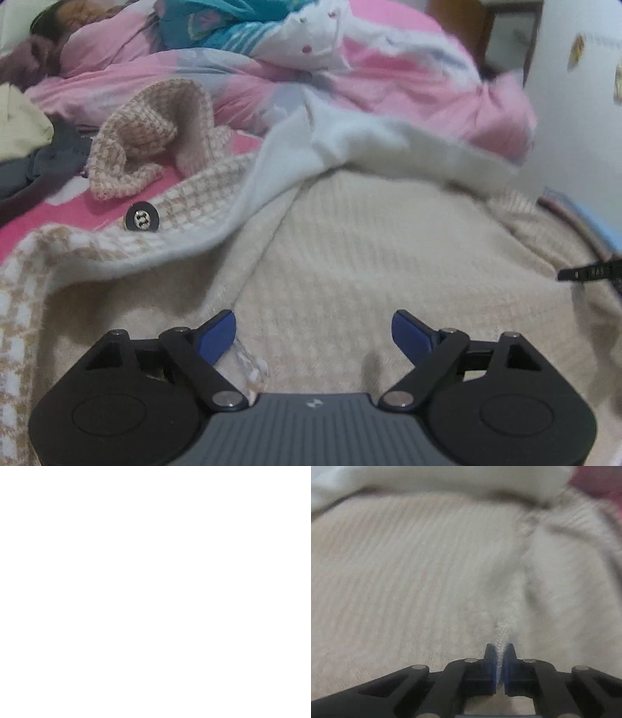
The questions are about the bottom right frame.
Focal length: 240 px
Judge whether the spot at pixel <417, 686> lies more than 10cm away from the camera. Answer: No
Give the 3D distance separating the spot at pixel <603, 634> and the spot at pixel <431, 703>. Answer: 18.2cm
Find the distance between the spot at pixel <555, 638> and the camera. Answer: 20.4cm
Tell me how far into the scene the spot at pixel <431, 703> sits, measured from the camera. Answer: 6.4cm
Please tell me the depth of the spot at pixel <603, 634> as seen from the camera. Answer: 18.7cm
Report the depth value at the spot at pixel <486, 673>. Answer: 9.1cm
